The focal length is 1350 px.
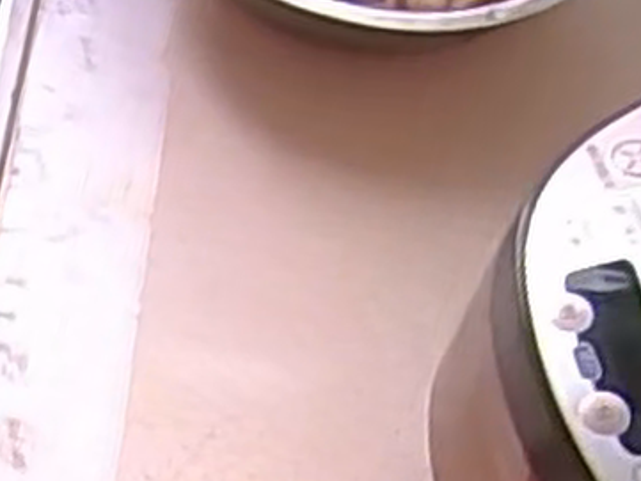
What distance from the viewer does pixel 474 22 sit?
0.653 m

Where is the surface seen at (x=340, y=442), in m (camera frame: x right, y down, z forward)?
(0.008, 0.088, 0.596)

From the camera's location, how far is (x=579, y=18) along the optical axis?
680 mm

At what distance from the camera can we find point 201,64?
700mm

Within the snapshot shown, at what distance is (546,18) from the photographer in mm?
682

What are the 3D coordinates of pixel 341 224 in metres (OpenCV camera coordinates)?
(0.010, -0.008, 0.667)

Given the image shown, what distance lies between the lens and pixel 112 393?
592 mm

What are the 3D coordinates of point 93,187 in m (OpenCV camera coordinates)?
(-0.109, -0.026, 0.643)

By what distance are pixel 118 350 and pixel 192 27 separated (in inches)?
7.50

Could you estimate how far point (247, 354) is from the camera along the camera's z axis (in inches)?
24.20

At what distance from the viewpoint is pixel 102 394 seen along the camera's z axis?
0.590 m

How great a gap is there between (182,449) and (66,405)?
0.054 m

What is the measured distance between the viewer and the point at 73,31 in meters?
0.695

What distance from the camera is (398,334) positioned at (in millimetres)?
629
